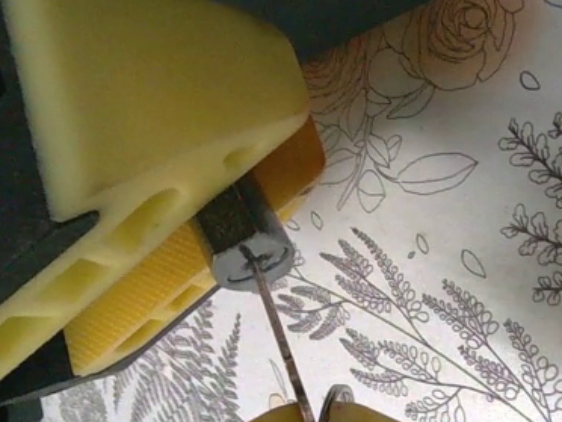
I want to know how far the point at (x=345, y=377) is from the camera. Use centimetres. Answer in JSON.
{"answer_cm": 15}
I want to know how far the point at (x=378, y=403) is from the camera. Use centimetres. Answer in JSON.
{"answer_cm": 14}
I want to know how far the point at (x=318, y=280) is from the camera. Use centimetres. Answer in JSON.
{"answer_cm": 16}
I want to know how far the point at (x=558, y=201) is from the camera. Use centimetres. Answer in JSON.
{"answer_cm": 10}
I want to know how far the point at (x=401, y=241) is from the camera. Use centimetres. Answer in JSON.
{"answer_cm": 13}
I want to know how far the point at (x=472, y=108) is from the camera. Use centimetres. Answer in JSON.
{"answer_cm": 12}
how far the point at (x=472, y=108) from the point at (x=378, y=403)
Use centimetres. Answer in JSON.
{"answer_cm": 7}
